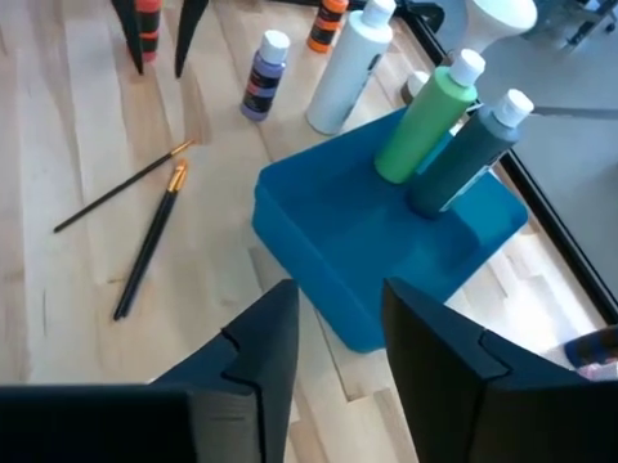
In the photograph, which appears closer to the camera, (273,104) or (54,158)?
(54,158)

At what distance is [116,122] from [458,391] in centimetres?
43.5

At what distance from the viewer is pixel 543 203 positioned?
557 millimetres

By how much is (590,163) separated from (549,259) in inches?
91.54

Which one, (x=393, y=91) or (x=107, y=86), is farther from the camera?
(x=393, y=91)

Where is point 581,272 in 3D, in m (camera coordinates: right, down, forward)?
(0.341, 0.051, 0.519)

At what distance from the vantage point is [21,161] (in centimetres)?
36.2

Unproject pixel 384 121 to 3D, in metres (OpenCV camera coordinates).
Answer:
(0.083, -0.121, 0.459)

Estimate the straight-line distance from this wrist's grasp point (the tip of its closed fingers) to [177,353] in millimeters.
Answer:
254

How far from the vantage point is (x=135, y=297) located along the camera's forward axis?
1.100 ft

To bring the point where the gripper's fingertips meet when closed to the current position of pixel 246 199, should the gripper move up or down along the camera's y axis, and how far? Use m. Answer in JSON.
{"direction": "up", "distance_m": 0.049}

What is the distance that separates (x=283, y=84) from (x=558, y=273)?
41.9cm

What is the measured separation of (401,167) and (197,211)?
0.768 feet

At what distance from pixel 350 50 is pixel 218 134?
16.4 centimetres

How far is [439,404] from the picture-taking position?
7.3 centimetres

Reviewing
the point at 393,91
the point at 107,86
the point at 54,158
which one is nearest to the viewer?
the point at 54,158

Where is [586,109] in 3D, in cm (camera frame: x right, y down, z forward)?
(182.7, -80.1, 272.1)

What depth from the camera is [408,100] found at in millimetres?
597

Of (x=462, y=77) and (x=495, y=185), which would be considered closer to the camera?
(x=462, y=77)

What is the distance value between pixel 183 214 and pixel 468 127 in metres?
0.28

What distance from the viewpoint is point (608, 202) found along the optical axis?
2.25m

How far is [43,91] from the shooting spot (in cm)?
40.7

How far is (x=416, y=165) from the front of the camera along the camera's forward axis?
18.82 inches

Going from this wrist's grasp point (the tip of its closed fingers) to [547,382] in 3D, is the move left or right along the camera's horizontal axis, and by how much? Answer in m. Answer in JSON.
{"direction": "right", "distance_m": 0.023}

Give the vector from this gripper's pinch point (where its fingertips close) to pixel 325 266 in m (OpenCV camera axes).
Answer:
(0.002, 0.010, 0.222)

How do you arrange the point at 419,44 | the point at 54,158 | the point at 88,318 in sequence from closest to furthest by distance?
the point at 88,318 < the point at 54,158 < the point at 419,44

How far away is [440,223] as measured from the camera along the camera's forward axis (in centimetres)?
49.6
